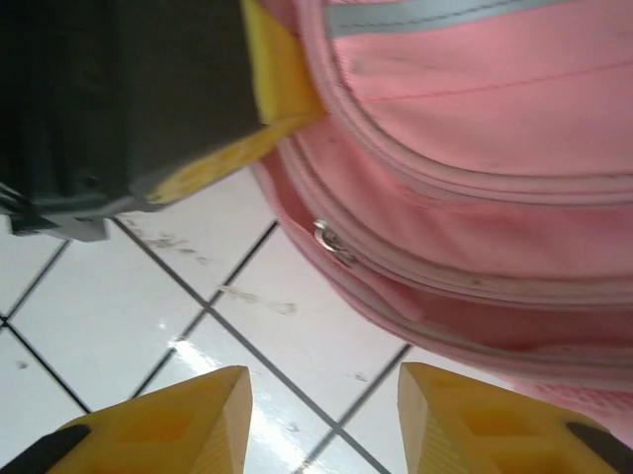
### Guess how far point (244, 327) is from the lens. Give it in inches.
8.8

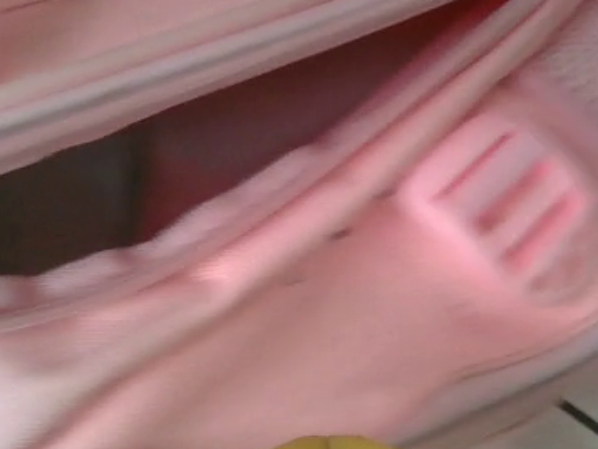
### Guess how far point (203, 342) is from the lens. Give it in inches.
4.7

